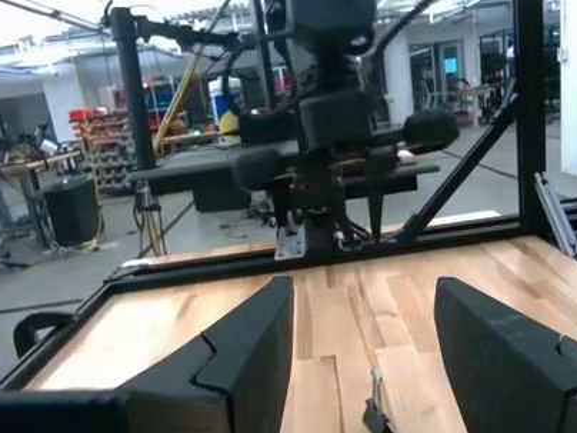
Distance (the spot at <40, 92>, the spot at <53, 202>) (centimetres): 133
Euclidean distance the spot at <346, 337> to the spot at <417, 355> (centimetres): 7
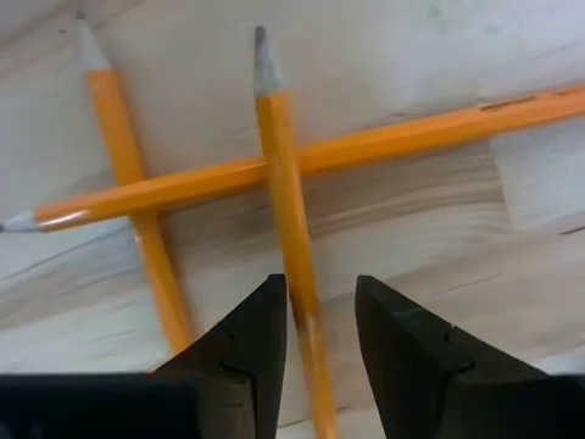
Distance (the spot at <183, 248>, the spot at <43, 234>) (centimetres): 4
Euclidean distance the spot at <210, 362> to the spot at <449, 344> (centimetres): 4
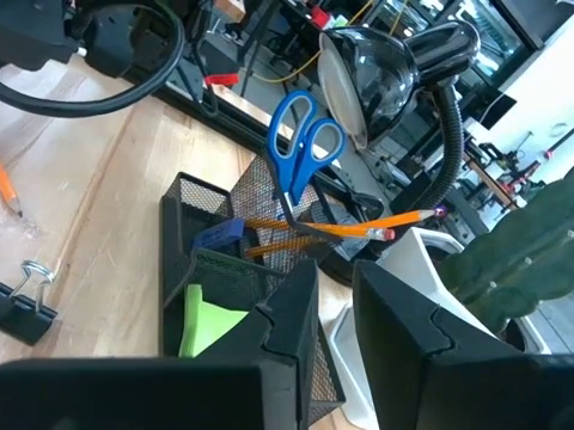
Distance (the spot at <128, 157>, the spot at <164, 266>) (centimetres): 14
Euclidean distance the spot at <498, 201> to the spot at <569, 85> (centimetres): 212
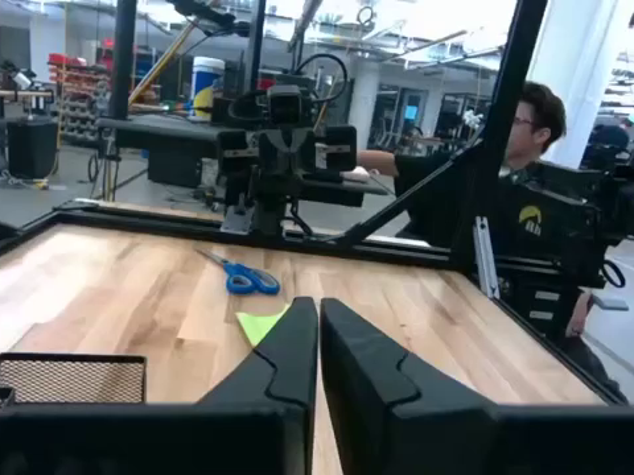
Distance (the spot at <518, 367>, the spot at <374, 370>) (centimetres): 41
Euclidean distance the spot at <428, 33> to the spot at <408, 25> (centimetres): 19
